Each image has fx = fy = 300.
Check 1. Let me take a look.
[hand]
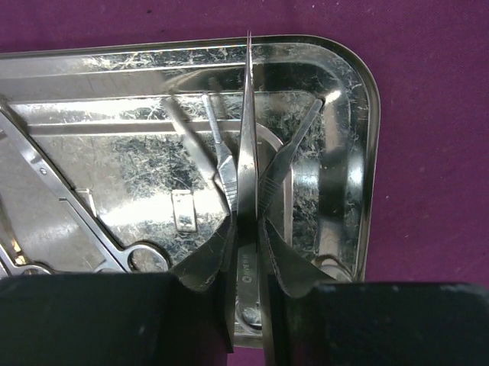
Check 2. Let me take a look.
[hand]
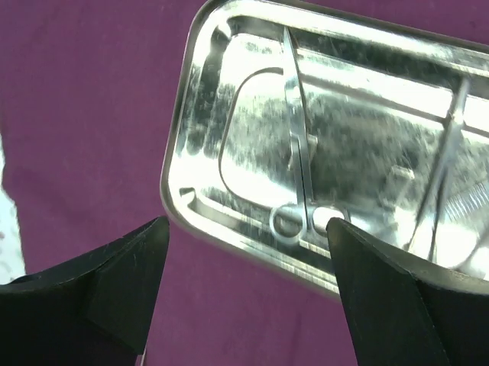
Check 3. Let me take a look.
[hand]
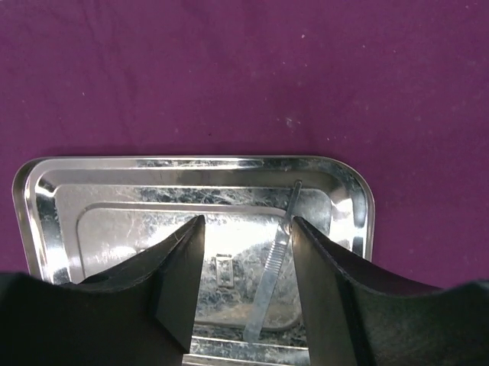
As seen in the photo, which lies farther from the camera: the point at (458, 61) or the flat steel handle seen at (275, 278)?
flat steel handle seen at (275, 278)

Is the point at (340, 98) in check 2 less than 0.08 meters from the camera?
No.

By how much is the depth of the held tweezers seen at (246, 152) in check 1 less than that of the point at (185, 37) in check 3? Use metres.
0.041

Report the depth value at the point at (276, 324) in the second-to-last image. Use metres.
0.232

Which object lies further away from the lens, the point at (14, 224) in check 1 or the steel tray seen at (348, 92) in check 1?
point at (14, 224) in check 1

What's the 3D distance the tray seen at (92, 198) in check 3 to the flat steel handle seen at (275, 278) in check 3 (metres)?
0.141

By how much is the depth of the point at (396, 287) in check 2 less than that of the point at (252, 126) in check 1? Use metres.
0.057

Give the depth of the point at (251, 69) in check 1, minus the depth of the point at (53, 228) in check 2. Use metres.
-0.159

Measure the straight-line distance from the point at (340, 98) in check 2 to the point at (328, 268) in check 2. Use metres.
0.112

